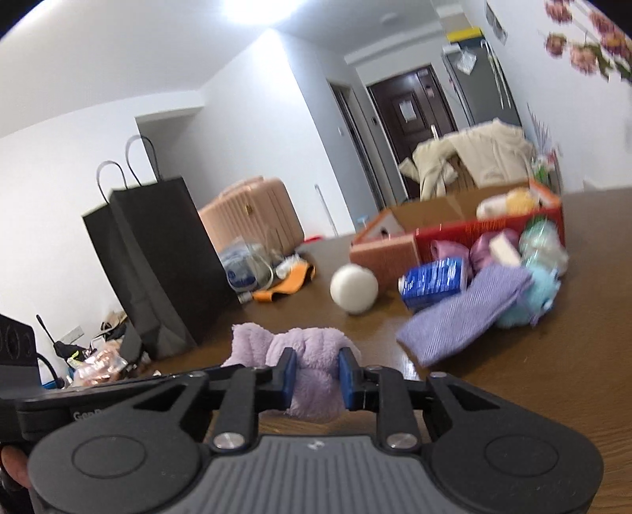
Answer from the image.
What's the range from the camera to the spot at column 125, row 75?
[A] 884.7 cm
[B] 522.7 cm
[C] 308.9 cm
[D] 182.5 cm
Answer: D
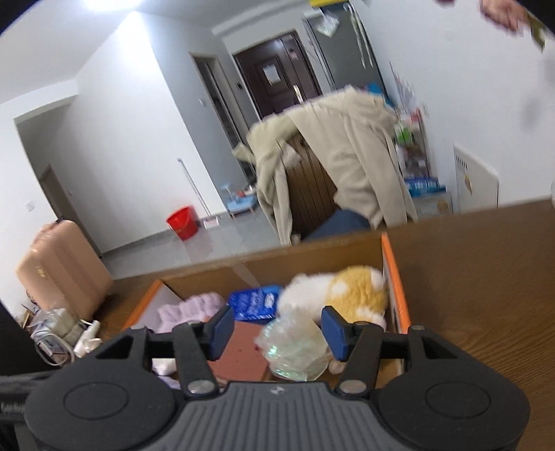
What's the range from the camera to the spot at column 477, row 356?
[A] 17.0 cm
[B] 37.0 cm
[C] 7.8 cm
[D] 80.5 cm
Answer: A
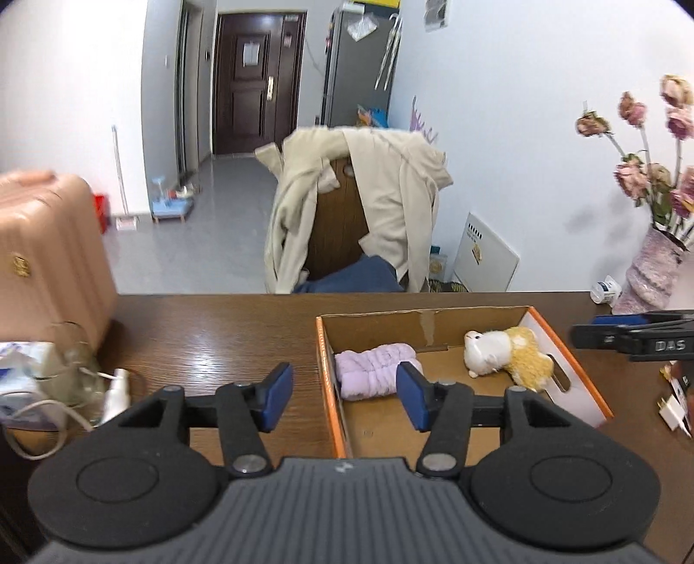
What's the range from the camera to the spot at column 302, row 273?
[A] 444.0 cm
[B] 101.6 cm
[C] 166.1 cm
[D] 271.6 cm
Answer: B
